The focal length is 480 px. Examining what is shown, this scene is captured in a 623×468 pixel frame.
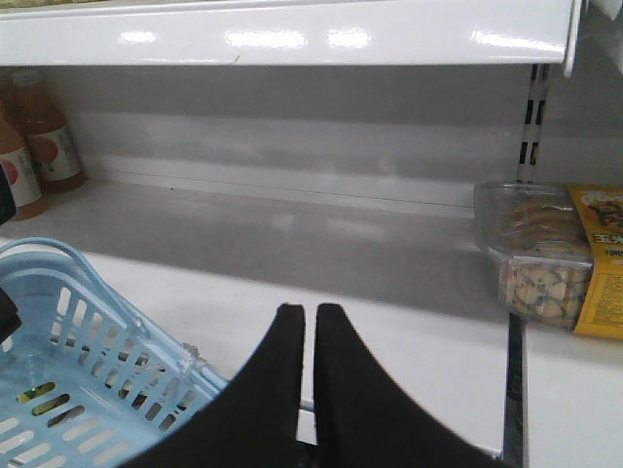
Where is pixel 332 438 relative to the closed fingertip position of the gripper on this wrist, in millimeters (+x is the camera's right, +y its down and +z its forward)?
(3, 3, -46)

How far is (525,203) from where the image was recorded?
47.8 cm

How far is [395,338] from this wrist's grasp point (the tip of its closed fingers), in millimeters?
350

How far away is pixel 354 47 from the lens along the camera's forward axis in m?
0.232

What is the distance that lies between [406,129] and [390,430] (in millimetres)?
574

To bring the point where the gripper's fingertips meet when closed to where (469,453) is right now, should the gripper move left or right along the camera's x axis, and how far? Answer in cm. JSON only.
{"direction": "right", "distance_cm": 2.0}

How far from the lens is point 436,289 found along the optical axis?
1.684ft

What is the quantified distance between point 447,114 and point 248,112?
27.8 centimetres

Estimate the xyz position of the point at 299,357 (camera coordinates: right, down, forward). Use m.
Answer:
(-0.002, 0.027, 0.094)

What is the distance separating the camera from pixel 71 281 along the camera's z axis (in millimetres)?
383

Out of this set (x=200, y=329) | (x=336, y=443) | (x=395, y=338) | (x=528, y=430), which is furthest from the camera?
(x=200, y=329)

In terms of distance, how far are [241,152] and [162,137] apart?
0.490 ft

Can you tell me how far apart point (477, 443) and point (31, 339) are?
0.380 meters

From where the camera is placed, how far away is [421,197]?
0.648 meters

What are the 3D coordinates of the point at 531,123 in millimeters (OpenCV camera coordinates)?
(250, -110, 553)

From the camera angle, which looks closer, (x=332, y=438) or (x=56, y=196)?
(x=332, y=438)

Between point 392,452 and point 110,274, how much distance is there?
595 millimetres

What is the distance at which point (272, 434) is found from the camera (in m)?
0.065

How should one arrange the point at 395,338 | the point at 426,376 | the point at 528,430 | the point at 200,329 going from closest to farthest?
the point at 528,430 < the point at 426,376 < the point at 395,338 < the point at 200,329

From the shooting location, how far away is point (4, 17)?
0.316 metres

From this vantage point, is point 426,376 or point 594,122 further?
point 594,122

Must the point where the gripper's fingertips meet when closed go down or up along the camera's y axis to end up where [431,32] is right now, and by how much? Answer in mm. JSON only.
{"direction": "up", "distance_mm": 114}

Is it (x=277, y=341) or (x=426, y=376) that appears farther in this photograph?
(x=426, y=376)

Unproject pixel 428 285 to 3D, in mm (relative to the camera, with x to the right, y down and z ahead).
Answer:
(127, 71, 521)

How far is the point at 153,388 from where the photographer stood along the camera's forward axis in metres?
0.398

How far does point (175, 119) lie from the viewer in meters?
0.753

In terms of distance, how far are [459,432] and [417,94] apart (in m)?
0.385
